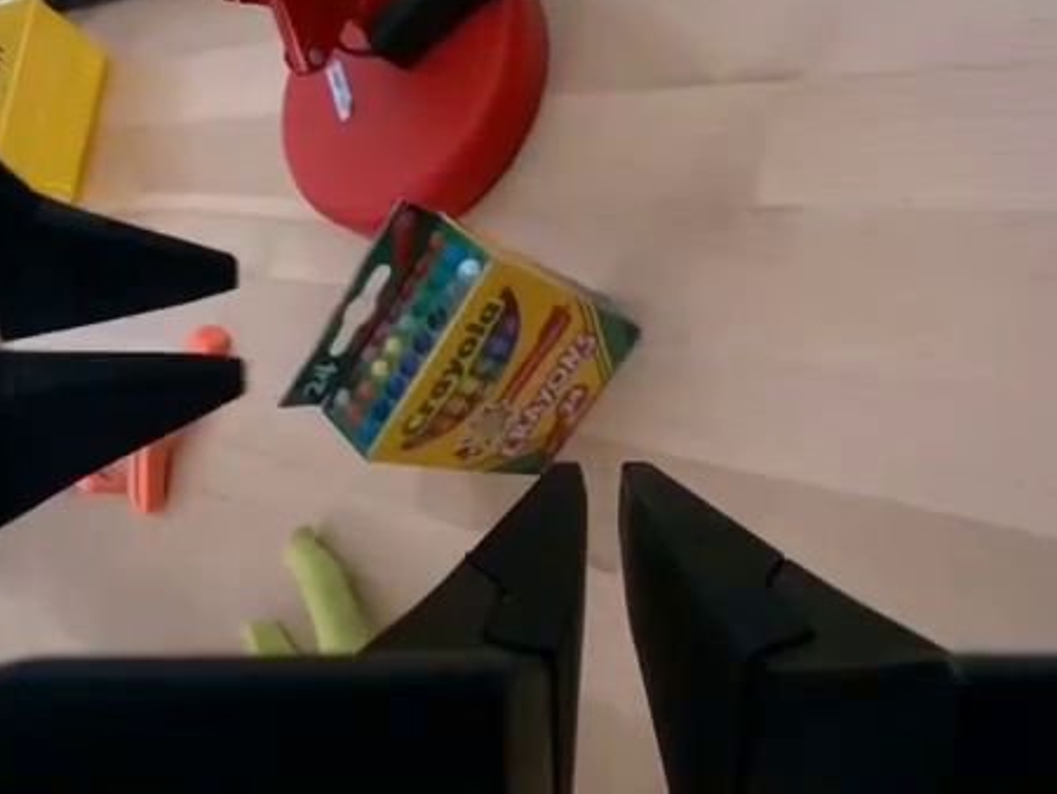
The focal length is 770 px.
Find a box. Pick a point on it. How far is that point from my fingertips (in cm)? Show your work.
Where the fingertips would meet: at (611, 496), depth ≈ 10.9 cm
Box: at (459, 369), depth ≈ 22.8 cm
Ahead = object depth - fingertip depth = 22.8 - 10.9 = 11.9 cm
Right of the fingertips ≈ -3.4 cm
Down from the fingertips ≈ -1.8 cm
Total distance = √(ahead² + right² + down²) = √(11.9² + (-3.4)² + (-1.8)²) = 12.5 cm
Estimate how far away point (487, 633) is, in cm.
6.1
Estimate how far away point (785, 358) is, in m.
0.262
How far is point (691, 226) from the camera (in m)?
0.288
